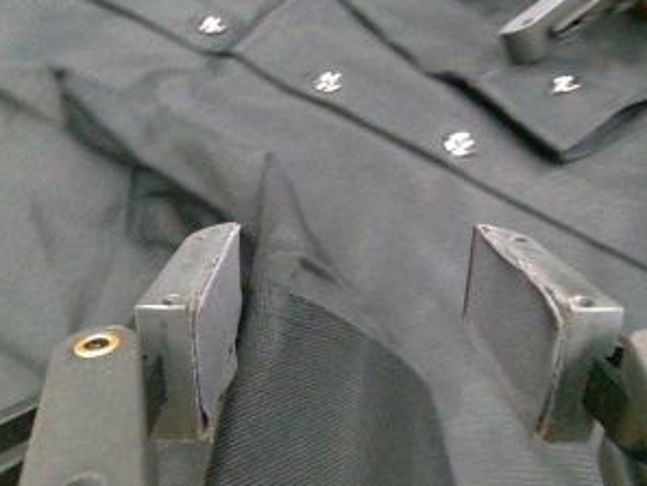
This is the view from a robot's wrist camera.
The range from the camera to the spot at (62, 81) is 0.195 meters.
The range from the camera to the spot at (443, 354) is 0.159 meters.
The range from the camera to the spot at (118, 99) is 0.195 meters.
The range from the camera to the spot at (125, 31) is 0.215 meters.
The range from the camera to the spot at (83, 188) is 0.172 meters.
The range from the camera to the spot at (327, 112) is 0.205 meters.
